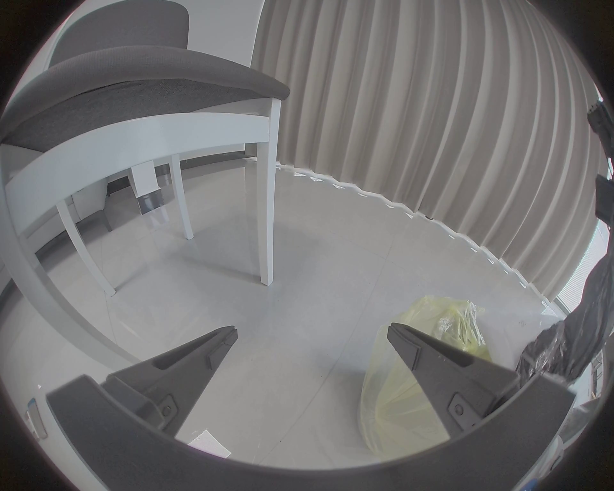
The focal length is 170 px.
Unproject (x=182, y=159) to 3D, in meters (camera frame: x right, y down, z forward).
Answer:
(-1.172, -0.817, 1.202)

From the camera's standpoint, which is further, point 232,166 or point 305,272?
point 232,166

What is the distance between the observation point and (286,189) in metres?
1.061

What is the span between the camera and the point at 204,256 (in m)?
0.496

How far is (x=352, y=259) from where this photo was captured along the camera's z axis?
596 millimetres

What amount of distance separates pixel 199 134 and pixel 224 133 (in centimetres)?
3.4

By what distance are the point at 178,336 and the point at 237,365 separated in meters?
0.157

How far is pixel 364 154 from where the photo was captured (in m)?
1.126

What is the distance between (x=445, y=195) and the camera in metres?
0.918

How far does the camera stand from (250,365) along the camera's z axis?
283 millimetres

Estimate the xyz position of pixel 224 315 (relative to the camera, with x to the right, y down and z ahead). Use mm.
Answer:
(-200, 168, 360)

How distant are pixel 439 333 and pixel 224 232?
68.1 centimetres

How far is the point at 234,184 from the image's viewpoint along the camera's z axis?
1.035 meters

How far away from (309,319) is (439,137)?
1.268 m

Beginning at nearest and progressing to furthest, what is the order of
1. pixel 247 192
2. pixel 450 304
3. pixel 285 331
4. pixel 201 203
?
1. pixel 450 304
2. pixel 285 331
3. pixel 201 203
4. pixel 247 192

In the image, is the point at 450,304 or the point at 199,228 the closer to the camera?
the point at 450,304

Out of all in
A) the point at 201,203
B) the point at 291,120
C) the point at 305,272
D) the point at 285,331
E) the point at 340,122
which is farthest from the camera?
the point at 291,120

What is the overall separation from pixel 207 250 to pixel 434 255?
1000 mm

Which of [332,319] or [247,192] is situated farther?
[247,192]

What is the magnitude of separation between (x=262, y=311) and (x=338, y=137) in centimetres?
137.1

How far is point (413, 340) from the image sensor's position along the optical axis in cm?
6.5

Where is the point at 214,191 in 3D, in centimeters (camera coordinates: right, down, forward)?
(-57.0, -33.4, 90.3)

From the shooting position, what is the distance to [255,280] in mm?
458
